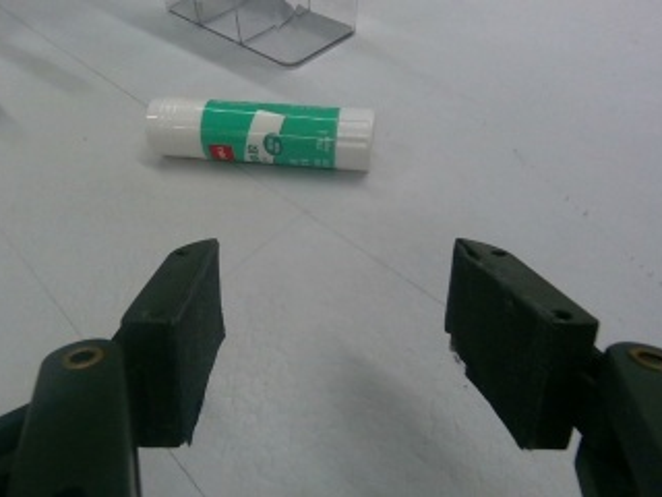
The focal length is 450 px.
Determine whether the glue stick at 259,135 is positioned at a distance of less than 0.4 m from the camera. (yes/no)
yes
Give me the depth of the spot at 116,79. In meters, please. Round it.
Maybe 0.25 m.
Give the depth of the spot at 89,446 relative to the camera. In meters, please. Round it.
It's about 0.05 m away.
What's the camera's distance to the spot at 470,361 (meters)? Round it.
It's 0.10 m away.
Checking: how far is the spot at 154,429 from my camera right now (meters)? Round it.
About 0.07 m from the camera.
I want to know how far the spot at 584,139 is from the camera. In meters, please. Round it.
That's 0.21 m.
